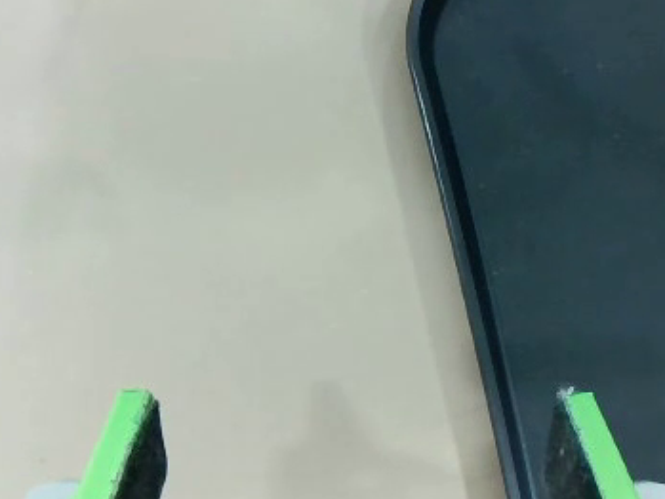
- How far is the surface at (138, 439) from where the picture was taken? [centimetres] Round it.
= 12
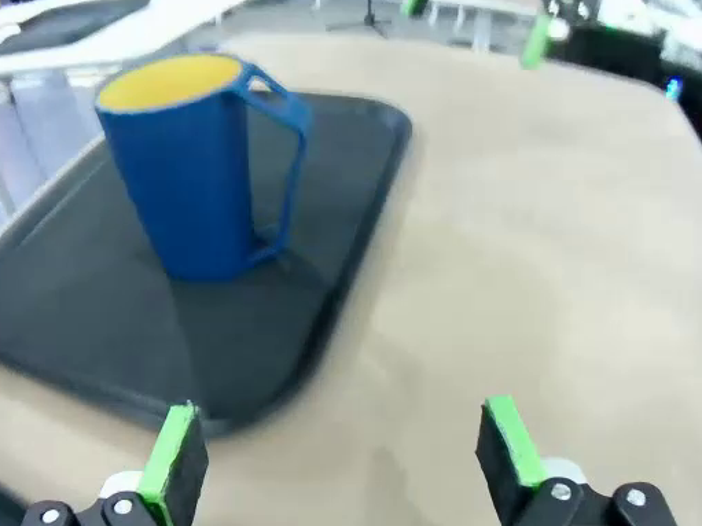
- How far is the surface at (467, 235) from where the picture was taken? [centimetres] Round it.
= 32
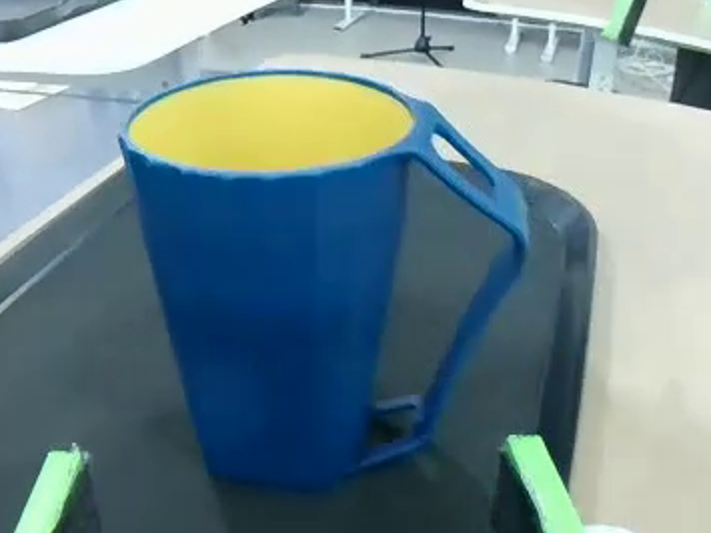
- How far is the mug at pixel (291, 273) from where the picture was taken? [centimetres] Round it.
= 18
